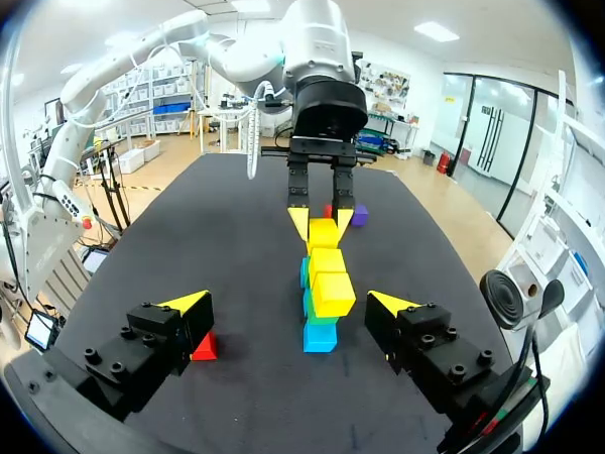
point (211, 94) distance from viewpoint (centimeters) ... 324
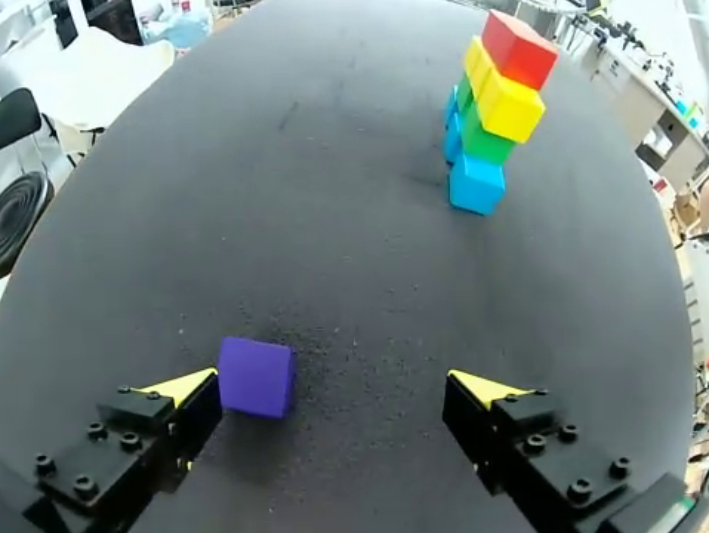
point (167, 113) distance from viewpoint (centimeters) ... 23
